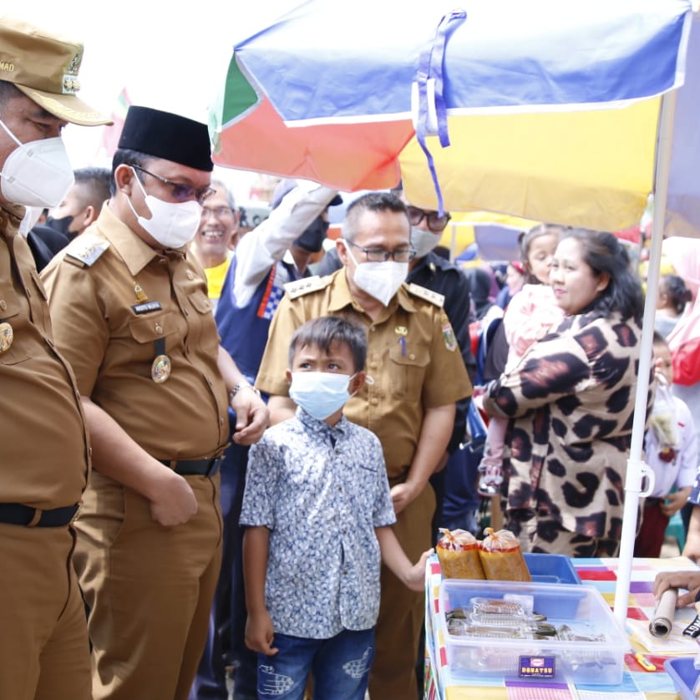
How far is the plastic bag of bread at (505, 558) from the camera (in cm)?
244.9
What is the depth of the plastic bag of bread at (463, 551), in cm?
245.5
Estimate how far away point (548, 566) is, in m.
2.670
